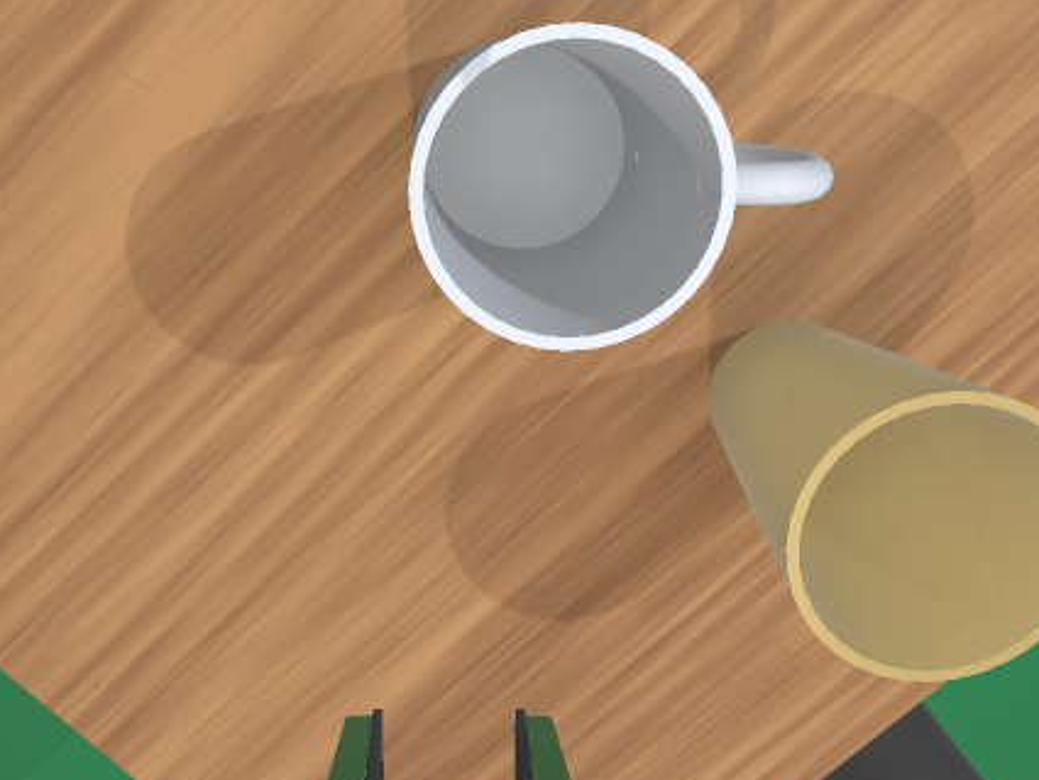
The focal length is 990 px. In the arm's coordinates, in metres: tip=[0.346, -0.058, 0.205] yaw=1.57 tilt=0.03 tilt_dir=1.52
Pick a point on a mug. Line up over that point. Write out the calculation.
Mug: at (583, 184)
Spot straight below the gripper: (432, 309)
Offset right in the image ≈ 0.048 m
Offset up in the image ≈ 0.042 m
Image right, in the arm's axes = (cos(yaw), sin(yaw)) = (cos(1.57), sin(1.57)) = (0.001, 1.000)
Image up, in the arm's axes = (-sin(yaw), cos(yaw)) = (-1.000, 0.001)
Move = offset right · image right + offset up · image up = 0.048 · (0.001, 1.000) + 0.042 · (-1.000, 0.001) = (-0.042, 0.048) m
Target = tip + move = (0.346, -0.058) + (-0.042, 0.048) = (0.304, -0.010) m
Length of the move = √((-0.042)² + 0.048²) = 0.064 m
Lined up to begin with (within 0.02 m)? 0.064 ≥ 0.02, so no
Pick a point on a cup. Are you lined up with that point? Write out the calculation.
Cup: at (910, 504)
Spot straight below the gripper: (432, 309)
Offset right in the image ≈ 0.141 m
Offset up in the image ≈ -0.049 m
Image right, in the arm's axes = (cos(yaw), sin(yaw)) = (cos(1.57), sin(1.57)) = (0.001, 1.000)
Image up, in the arm's axes = (-sin(yaw), cos(yaw)) = (-1.000, 0.001)
Move = offset right · image right + offset up · image up = 0.141 · (0.001, 1.000) + (-0.049) · (-1.000, 0.001) = (0.049, 0.141) m
Target = tip + move = (0.346, -0.058) + (0.049, 0.141) = (0.395, 0.083) m
Length of the move = √(0.049² + 0.141²) = 0.149 m
Lined up (within 0.02 m)? 0.149 ≥ 0.02, so no
